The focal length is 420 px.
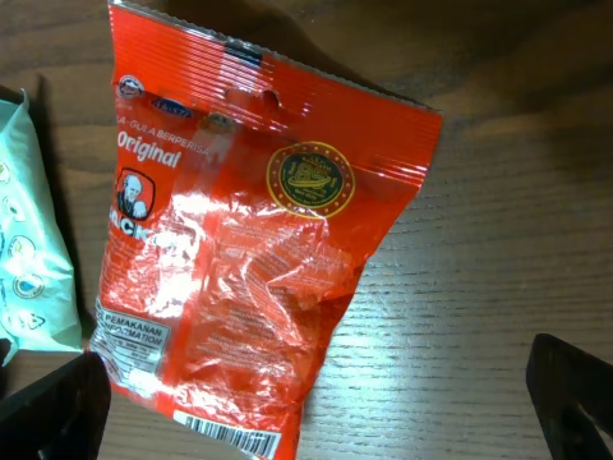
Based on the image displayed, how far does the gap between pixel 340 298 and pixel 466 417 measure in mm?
77

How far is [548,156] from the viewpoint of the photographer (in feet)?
0.448

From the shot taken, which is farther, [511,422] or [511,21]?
[511,422]

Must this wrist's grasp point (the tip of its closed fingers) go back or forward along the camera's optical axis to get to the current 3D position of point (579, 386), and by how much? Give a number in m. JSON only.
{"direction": "back", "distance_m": 0.017}

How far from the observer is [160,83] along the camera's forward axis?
0.448ft

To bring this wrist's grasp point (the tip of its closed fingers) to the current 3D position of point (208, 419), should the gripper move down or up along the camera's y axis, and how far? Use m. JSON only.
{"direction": "down", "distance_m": 0.040}

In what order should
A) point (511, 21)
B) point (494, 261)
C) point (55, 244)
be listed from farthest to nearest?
1. point (55, 244)
2. point (494, 261)
3. point (511, 21)

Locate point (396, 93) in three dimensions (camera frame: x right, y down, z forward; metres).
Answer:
(0.031, -0.047, 0.143)

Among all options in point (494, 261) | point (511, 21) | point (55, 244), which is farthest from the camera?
point (55, 244)

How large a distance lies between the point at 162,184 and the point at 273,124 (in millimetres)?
42

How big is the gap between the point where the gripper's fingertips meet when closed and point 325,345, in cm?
7.1

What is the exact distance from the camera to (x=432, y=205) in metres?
0.151

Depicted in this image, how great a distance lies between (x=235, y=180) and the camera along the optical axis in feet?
0.440

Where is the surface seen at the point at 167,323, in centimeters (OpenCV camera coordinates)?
(-5.1, 3.5, 15.4)

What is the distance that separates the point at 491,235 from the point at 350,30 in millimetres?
88

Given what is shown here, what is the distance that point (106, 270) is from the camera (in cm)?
15.3

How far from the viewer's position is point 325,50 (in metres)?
0.144

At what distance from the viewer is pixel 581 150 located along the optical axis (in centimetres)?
13.3

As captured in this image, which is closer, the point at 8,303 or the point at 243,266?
the point at 243,266

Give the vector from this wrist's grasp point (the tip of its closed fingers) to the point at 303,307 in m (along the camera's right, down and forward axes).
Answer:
(-0.001, -0.007, 0.054)

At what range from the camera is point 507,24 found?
0.128m

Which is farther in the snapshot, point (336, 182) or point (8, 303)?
point (8, 303)

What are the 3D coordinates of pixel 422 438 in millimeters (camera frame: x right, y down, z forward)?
(51, 92, 182)

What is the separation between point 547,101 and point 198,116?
4.46 inches

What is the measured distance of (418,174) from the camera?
138 millimetres

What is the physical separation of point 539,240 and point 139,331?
149mm

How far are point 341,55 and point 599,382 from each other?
12.0cm
